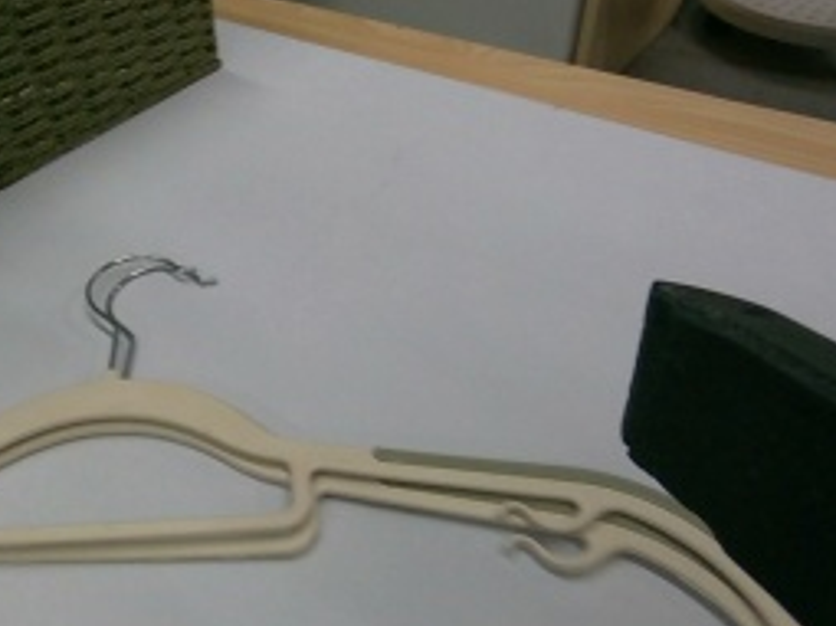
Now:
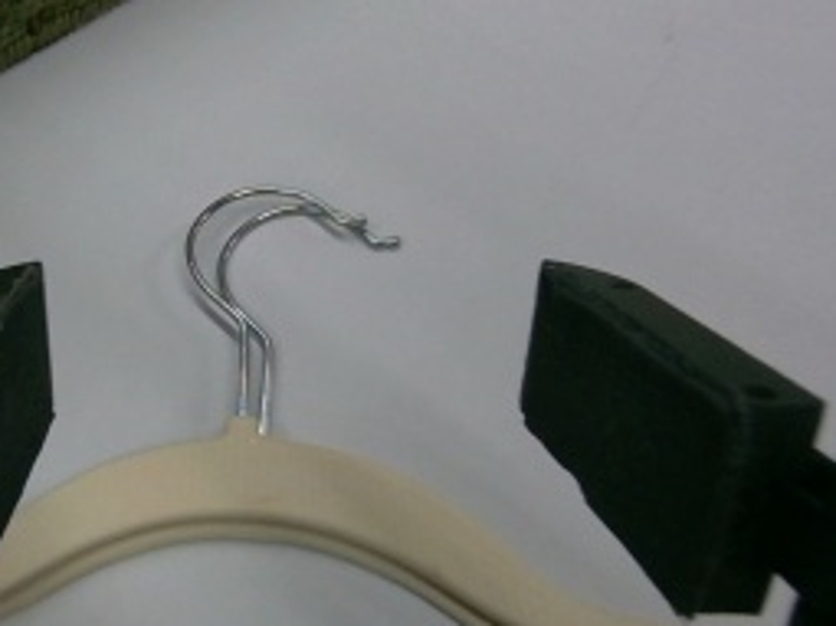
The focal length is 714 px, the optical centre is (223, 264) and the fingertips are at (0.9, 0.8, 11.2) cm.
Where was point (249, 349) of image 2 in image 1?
[117, 339]
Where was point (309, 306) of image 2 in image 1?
[160, 317]
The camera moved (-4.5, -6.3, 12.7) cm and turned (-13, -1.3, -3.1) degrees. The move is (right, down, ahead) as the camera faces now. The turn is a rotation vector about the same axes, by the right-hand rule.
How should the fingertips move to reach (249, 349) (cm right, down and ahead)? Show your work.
In image 1: (117, 339)
Lens distortion: small
With the camera's turn undone = (117, 339) rotated by (13, 1.3, 3.1) degrees = (134, 171)
Disparity in y = 171 - 349 = -178 px
Pixels from centre = 171 - 264 = -93 px
Depth = (focal length × move down - pixels from centre × move ahead) / disparity = (714 × (-6.3) - (-93) × 12.7) / (-178) = (-4498.2 - (-1181.1)) / (-178) = -3317.1 / (-178) = 18.6 cm
Right of the camera = (x - centre x) × depth / focal length = (249 - 223) × 18.6 / 714 = 0.7 cm
Down from the camera = (y - centre y) × depth / focal length = (349 - 264) × 18.6 / 714 = 2.2 cm
From the fingertips = (right, down, depth) - fingertips = (0.7, 2.2, 18.6) - (0.9, 0.8, 11.2) = (-0.2, 1.4, 7.4) cm
Would closing now pinch that exact spot? no
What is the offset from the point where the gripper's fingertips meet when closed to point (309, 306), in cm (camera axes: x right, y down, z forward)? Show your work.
In image 1: (160, 317)
Lens distortion: small
With the camera's turn undone = (160, 317) rotated by (13, 1.3, 3.1) degrees = (177, 151)
Disparity in y = 151 - 306 = -155 px
Pixels from centre = 151 - 264 = -113 px
Depth = (focal length × move down - pixels from centre × move ahead) / disparity = (714 × (-6.3) - (-113) × 12.7) / (-155) = (-4498.2 - (-1435.1)) / (-155) = -3063.1 / (-155) = 19.8 cm
Right of the camera = (x - centre x) × depth / focal length = (309 - 223) × 19.8 / 714 = 2.4 cm
Down from the camera = (y - centre y) × depth / focal length = (306 - 264) × 19.8 / 714 = 1.2 cm
From the fingertips = (right, down, depth) - fingertips = (2.4, 1.2, 19.8) - (0.9, 0.8, 11.2) = (1.5, 0.4, 8.6) cm
Would closing now pinch that exact spot? no
